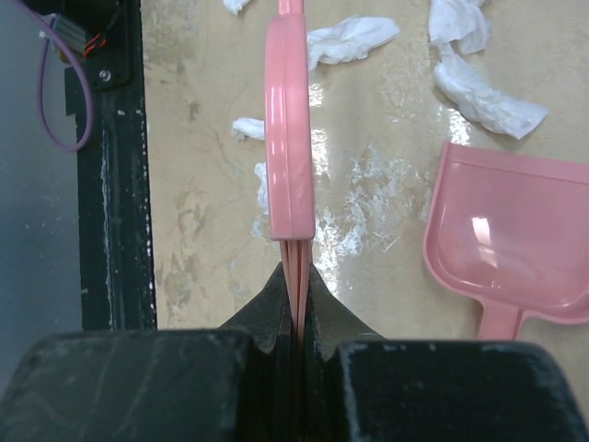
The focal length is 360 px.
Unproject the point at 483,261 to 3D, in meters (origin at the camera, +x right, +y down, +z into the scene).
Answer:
(0.154, 0.030, 0.304)

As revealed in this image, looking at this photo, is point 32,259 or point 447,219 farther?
point 32,259

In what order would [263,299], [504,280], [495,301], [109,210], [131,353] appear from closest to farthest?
[131,353] < [263,299] < [495,301] < [504,280] < [109,210]

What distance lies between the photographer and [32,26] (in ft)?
1.692

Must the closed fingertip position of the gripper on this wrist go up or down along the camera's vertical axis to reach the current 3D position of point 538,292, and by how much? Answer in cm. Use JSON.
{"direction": "down", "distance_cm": 3.5}

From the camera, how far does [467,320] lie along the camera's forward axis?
12.08 inches

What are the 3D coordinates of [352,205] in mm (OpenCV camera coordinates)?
(48, -20, 347)

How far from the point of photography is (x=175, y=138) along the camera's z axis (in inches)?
16.77

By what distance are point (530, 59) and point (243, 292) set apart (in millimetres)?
340

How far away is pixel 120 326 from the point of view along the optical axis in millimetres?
437

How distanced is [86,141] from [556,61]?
1.697 ft

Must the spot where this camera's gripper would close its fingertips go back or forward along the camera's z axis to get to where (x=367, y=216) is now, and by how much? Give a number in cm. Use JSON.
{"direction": "forward", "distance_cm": 19.2}

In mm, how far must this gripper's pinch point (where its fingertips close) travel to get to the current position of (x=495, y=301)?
203

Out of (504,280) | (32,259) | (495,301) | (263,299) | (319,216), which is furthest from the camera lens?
(32,259)

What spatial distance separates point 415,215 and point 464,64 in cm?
13.3

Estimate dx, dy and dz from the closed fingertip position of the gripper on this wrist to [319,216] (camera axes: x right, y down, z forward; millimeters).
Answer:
(19, -28, 209)

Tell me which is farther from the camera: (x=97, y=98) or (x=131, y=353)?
(x=97, y=98)

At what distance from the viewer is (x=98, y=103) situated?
0.464 meters

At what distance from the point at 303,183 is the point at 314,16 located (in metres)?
0.357

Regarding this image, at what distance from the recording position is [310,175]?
0.261 ft

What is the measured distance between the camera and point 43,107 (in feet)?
1.639

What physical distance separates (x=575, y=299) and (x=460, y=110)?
178 millimetres

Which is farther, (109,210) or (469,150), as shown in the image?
(109,210)

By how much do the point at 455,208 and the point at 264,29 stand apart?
0.273m

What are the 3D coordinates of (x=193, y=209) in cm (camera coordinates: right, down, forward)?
(-12.3, -2.0, 41.2)

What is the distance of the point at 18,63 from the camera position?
52.2 cm

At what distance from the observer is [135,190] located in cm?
44.0
